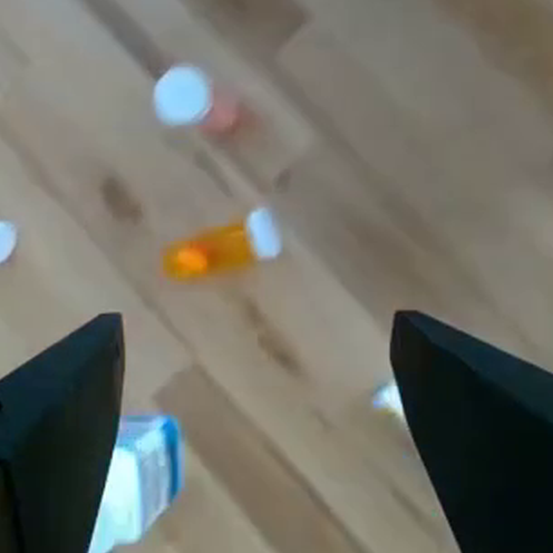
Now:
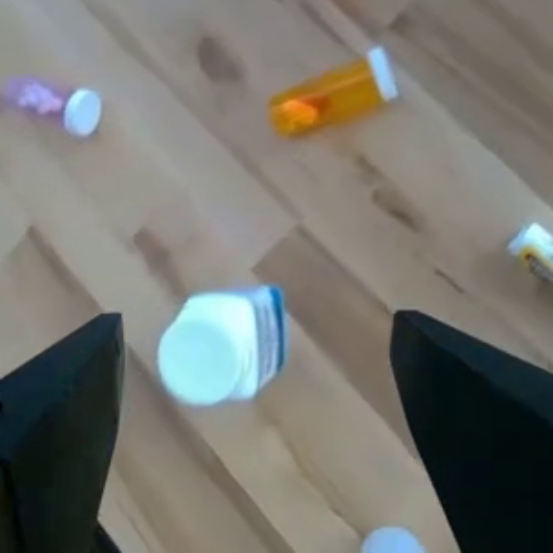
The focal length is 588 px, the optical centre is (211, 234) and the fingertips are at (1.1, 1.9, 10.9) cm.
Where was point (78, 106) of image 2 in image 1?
out of view
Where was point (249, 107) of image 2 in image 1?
[148, 247]
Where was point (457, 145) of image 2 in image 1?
[333, 299]
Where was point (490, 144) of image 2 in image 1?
[361, 298]
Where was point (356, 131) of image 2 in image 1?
[244, 278]
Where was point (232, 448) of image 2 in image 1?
out of view
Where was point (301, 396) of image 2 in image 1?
[196, 522]
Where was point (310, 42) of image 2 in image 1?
[203, 191]
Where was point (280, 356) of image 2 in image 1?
[172, 489]
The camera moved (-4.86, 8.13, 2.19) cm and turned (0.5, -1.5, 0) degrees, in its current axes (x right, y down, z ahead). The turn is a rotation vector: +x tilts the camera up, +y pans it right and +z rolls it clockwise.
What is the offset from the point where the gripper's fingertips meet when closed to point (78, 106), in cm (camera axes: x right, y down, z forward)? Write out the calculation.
Same point in image 1: out of view, so can't triangulate
Estimated depth ≈ 34.3 cm
Right of the camera = (x − centre x) × depth / focal length = (78 − 211) × 34.3 / 588 = -7.8 cm
Down from the camera = (y − centre y) × depth / focal length = (106 − 234) × 34.3 / 588 = -7.5 cm
From the fingertips = (right, down, depth) − fingertips = (-7.8, -7.5, 34.3) − (1.1, 1.9, 10.9) = (-8.9, -9.4, 23.4) cm
Between the fingers? no
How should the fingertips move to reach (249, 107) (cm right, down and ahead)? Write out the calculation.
Same point in image 1: (148, 247)
Lens distortion: small
Without the rotation = (148, 247) rotated by (-0.5, 1.5, 0) degrees = (164, 252)
Disparity in y = 252 − 107 = 145 px
Pixels from centre = 252 − 234 = 18 px
Depth = (focal length × move down − pixels from centre × move ahead) / disparity = (588 × 8.13 − 18 × 2.19) / 145 = (4780.44 − 39.42) / 145 = 4741.02 / 145 = 32.7 cm
Right of the camera = (x − centre x) × depth / focal length = (249 − 211) × 32.7 / 588 = 2.1 cm
Down from the camera = (y − centre y) × depth / focal length = (107 − 234) × 32.7 / 588 = -7.1 cm
From the fingertips = (right, down, depth) − fingertips = (2.1, -7.1, 32.7) − (1.1, 1.9, 10.9) = (1.0, -9.0, 21.8) cm
Between the fingers? no
